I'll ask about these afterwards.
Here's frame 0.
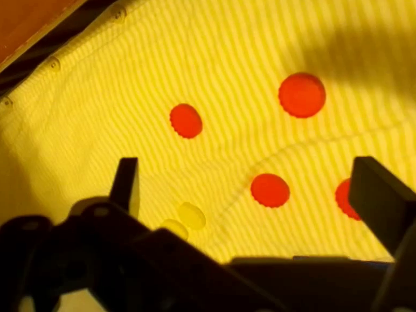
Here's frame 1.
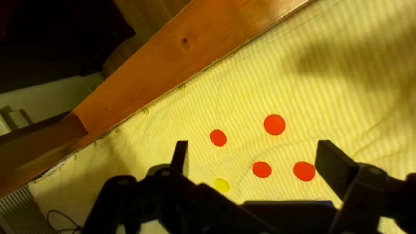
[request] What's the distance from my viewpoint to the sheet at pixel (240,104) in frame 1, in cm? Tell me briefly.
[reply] 37.3 cm from the camera.
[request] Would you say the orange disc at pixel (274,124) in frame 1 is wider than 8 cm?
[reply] No.
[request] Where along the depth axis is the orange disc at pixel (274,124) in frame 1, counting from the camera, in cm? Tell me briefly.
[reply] Looks like 35.7 cm.
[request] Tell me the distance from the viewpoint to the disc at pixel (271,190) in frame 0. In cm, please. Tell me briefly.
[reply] Maybe 33.0 cm.
